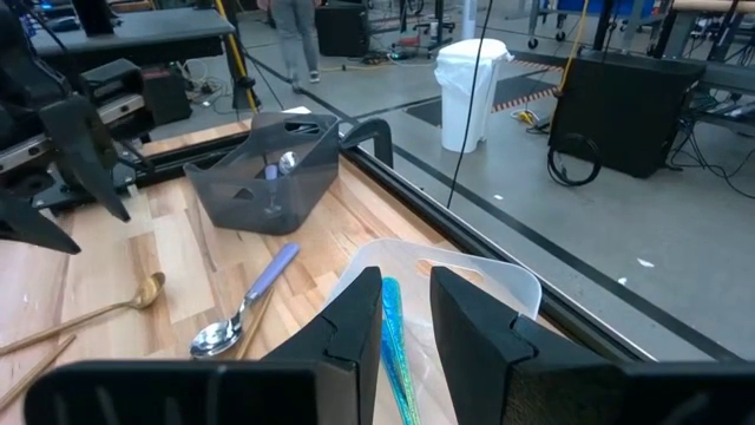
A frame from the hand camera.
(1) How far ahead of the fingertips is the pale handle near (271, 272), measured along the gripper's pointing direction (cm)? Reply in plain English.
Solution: Looking down the gripper's axis, the fingertips are behind the pale handle near (271, 272) by 26.0 centimetres.
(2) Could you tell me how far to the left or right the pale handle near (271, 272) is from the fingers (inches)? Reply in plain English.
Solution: To line the gripper up with the pale handle near (271, 272), it needs to move 4.8 inches to the left.
